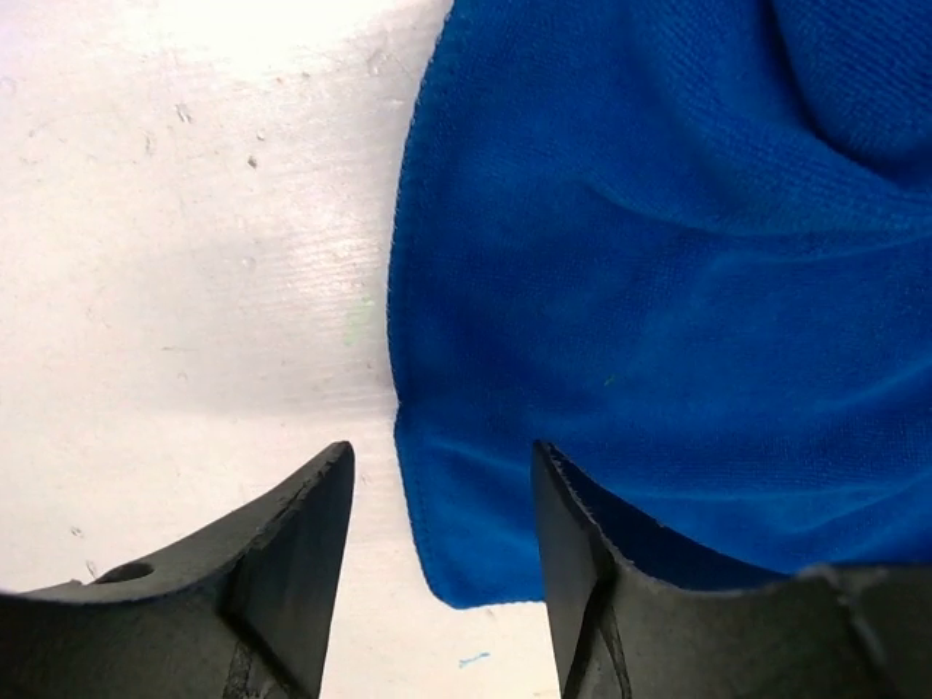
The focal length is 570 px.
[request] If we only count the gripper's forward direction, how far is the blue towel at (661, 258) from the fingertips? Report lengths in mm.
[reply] 32 mm from the fingertips.
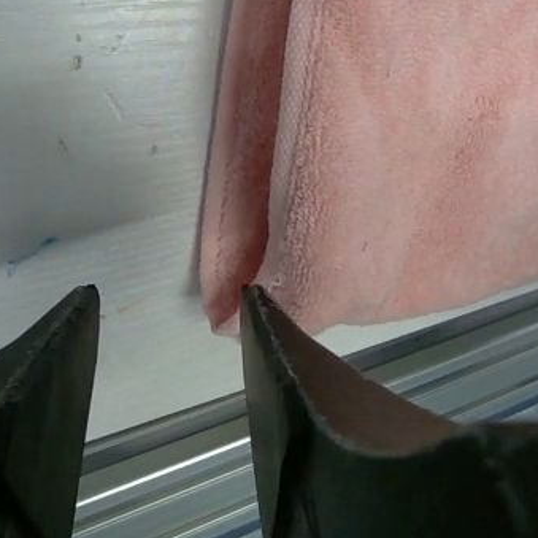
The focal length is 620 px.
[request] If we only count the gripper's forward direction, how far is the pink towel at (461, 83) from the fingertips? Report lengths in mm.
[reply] 65 mm from the fingertips.
